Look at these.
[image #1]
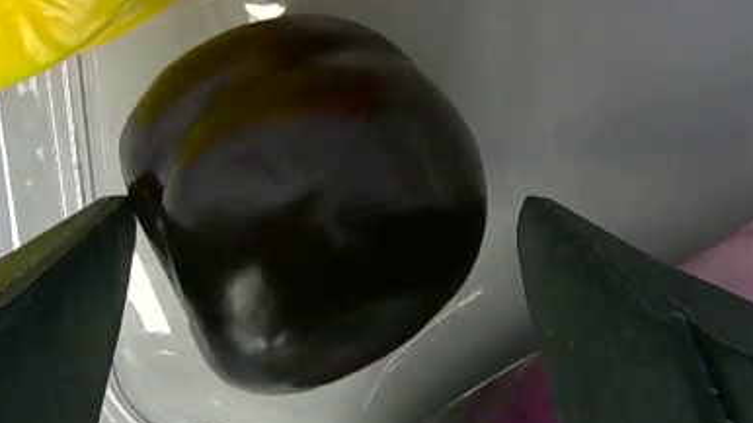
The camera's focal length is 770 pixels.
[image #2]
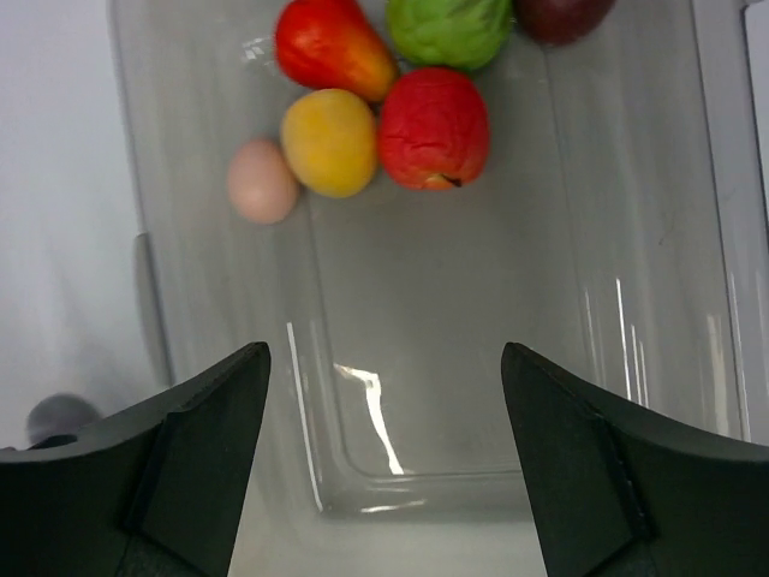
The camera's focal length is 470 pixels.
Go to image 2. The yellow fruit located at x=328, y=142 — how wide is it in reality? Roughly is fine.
In reality, the yellow fruit located at x=328, y=142 is 6 cm wide.

